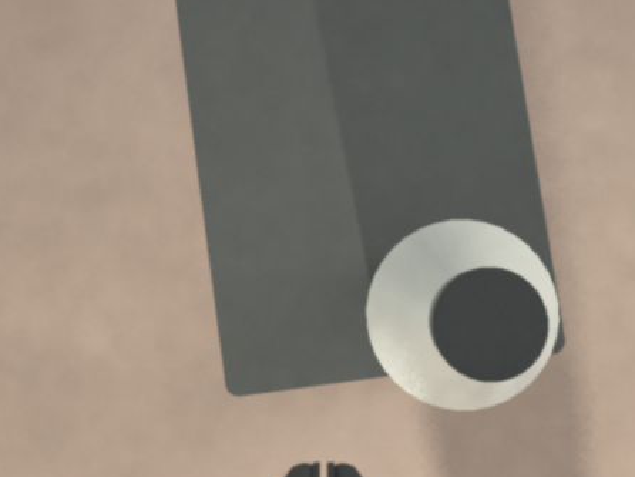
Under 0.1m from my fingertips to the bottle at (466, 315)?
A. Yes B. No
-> A.
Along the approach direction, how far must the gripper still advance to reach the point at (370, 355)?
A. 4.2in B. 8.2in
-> B.
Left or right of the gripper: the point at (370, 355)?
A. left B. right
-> B.
